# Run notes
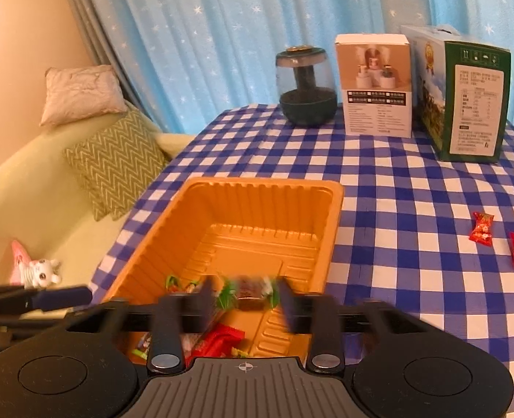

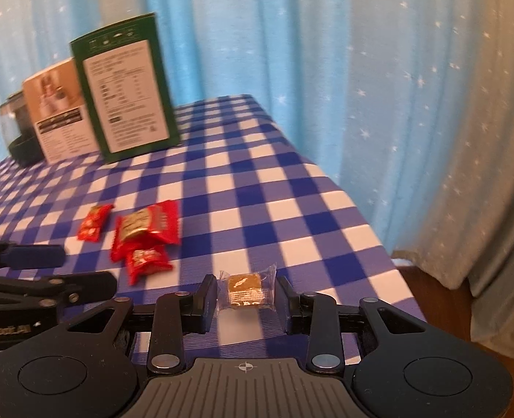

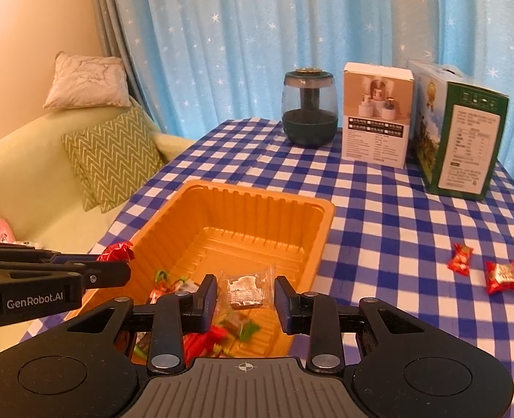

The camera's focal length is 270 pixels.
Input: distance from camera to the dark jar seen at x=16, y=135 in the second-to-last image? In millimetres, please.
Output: 421 millimeters.
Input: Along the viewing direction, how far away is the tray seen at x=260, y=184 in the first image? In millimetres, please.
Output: 333 millimeters.
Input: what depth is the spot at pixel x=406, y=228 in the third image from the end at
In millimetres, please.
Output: 304 millimeters.
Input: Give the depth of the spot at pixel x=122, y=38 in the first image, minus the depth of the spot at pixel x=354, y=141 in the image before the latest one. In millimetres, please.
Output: 323 millimeters.
